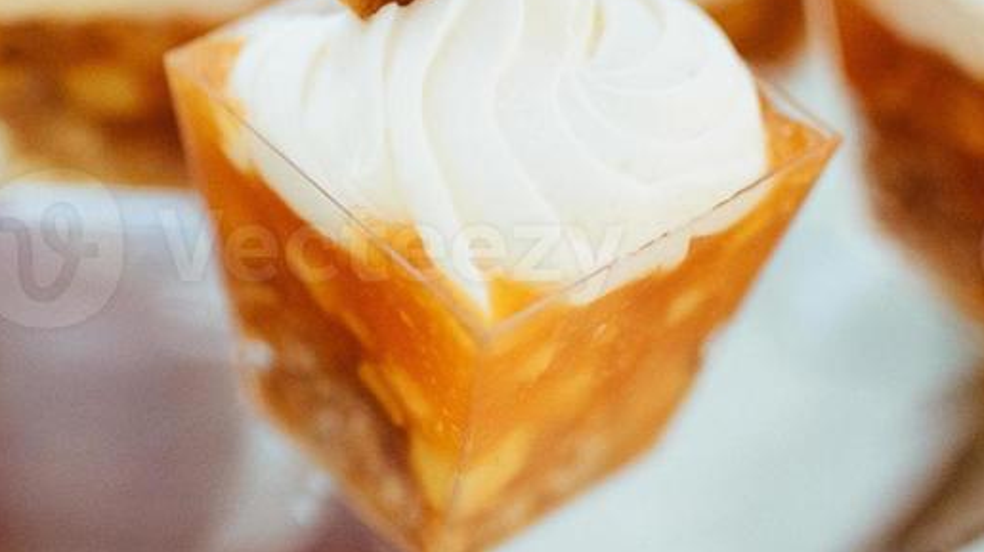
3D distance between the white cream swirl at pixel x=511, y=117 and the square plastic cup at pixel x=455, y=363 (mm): 21
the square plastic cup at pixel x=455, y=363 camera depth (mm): 265
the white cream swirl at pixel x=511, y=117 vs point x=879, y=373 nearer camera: white cream swirl at pixel x=511, y=117
